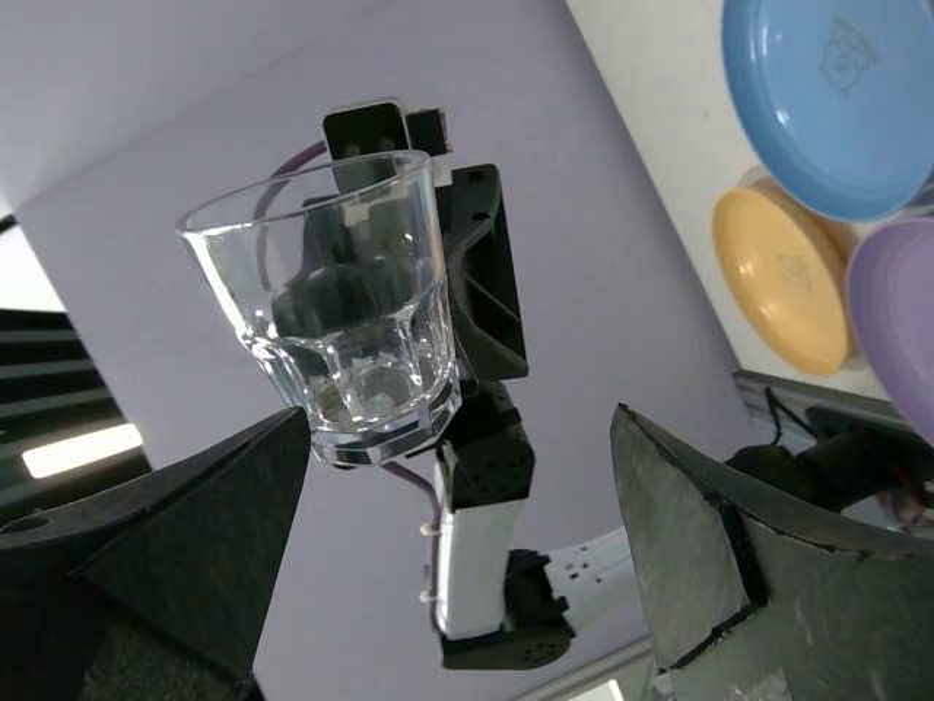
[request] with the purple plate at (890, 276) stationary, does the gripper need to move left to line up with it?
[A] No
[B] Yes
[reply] A
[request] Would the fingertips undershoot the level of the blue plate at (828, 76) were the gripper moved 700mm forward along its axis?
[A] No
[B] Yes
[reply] A
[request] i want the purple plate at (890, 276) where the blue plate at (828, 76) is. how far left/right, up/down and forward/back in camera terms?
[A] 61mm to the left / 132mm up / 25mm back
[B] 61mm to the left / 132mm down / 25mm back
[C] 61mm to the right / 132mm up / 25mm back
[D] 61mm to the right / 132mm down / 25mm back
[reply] A
